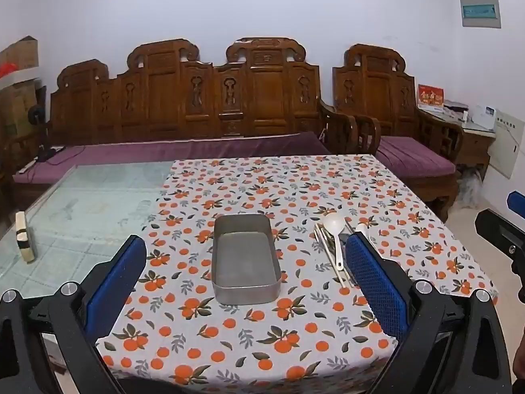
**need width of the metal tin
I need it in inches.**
5.3 inches

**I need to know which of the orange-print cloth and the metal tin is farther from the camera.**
The metal tin

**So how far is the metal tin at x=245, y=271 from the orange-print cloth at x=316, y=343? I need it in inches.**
8.1 inches

